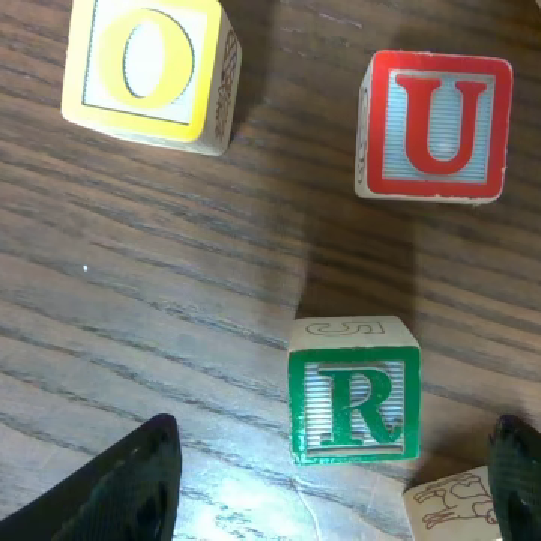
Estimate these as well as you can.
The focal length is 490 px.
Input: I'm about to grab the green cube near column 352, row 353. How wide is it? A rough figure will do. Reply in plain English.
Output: The green cube near column 352, row 353: about 3 cm.
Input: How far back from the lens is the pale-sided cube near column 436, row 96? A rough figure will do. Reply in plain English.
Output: Around 10 cm.
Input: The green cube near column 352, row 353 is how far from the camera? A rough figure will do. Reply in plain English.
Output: I'd estimate 11 cm.
